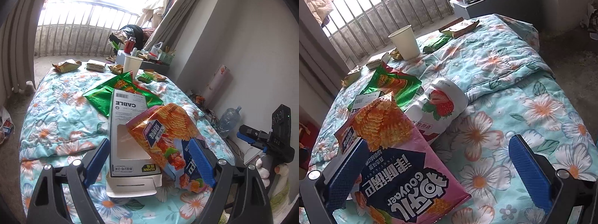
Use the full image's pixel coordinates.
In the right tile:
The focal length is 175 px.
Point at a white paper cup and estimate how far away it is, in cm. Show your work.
Location: (405, 42)
Edge pixels: (397, 50), (415, 38)
Size in the image = √((415 - 397)² + (50 - 38)²) = 22 px
Physical size ≈ 6.0 cm
Depth = focal length × physical size / size in the image = 175 × 6.0 / 22 = 47.7 cm
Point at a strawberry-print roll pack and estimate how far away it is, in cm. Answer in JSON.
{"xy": [439, 104], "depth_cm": 23.2}
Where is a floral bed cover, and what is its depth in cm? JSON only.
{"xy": [524, 107], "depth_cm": 22.9}
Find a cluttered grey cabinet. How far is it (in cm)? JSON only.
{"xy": [496, 0], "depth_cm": 93.3}
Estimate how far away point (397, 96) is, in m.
0.359
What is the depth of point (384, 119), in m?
0.229
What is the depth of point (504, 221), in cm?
13.3
